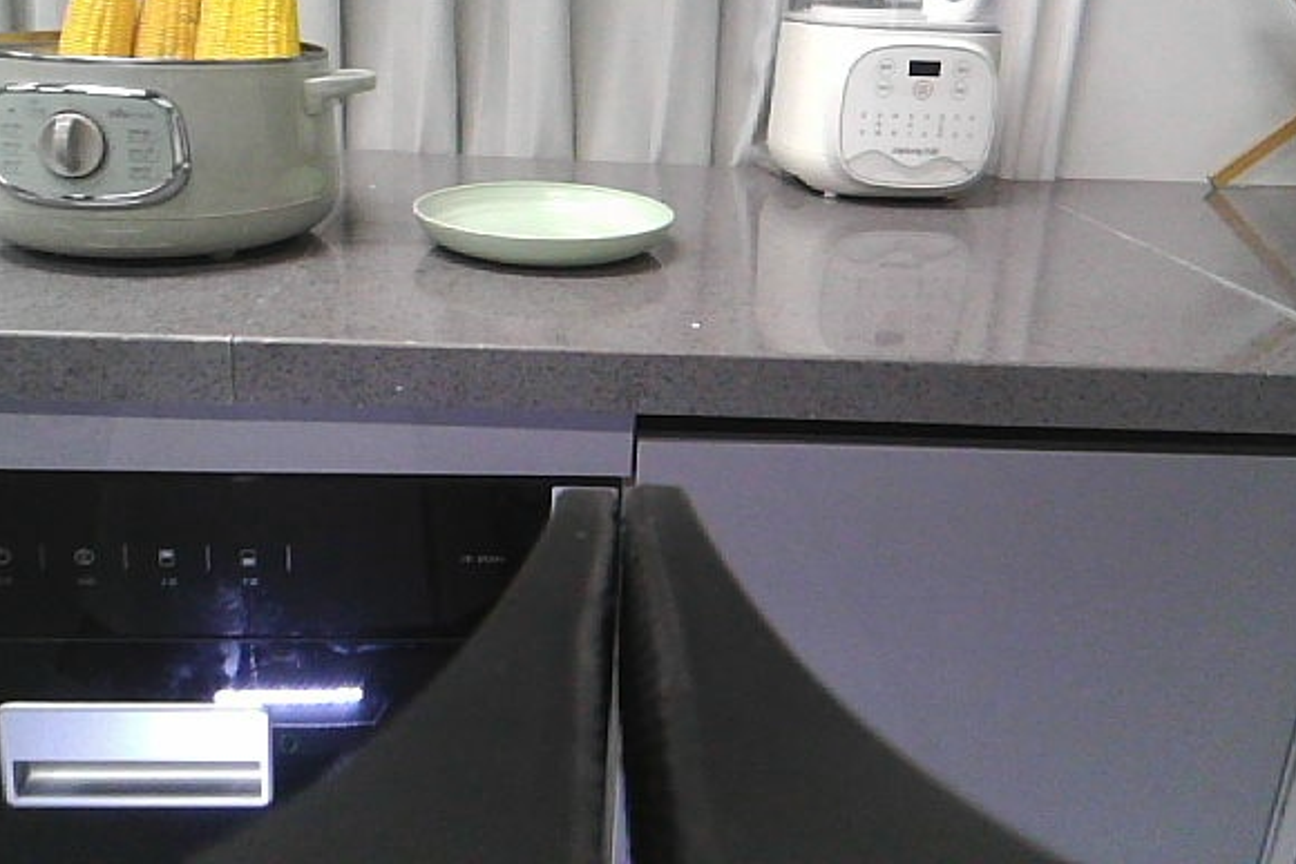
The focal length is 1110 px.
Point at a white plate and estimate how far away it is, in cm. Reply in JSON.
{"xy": [503, 206], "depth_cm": 90.4}
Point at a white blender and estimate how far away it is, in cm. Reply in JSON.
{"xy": [885, 61], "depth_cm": 101.9}
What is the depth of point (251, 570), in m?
0.668
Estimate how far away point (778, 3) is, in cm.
119.1
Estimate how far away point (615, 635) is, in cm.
10.5
